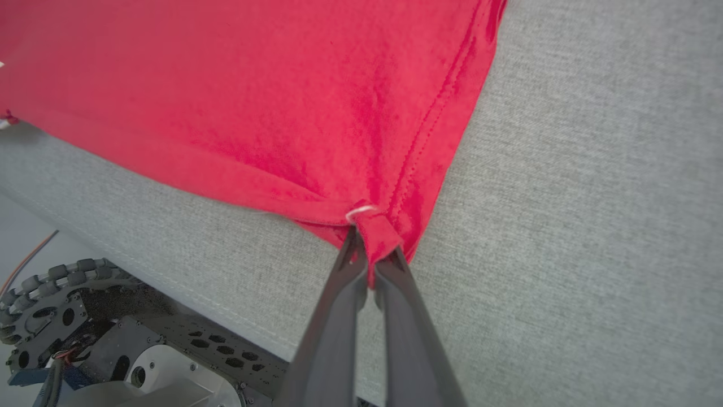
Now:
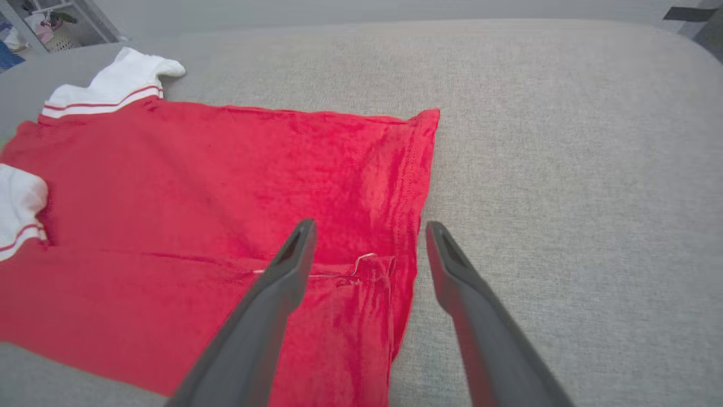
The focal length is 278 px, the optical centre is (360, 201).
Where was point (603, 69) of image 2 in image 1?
out of view
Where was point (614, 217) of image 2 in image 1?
out of view
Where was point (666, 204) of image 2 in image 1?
out of view
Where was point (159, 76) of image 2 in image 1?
out of view
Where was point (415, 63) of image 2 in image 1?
out of view
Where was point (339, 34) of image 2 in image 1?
out of view
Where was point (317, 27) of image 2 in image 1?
out of view
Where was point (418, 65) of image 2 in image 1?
out of view
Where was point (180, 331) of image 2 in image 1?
[262, 63]
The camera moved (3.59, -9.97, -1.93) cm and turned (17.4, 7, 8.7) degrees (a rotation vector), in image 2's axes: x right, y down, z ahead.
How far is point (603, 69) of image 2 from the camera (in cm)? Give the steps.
Match in image 1: out of view, so can't triangulate
Depth by eye ≈ 24.5 cm
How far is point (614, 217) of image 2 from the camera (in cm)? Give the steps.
Match in image 1: out of view, so can't triangulate
Depth by eye ≈ 17.4 cm
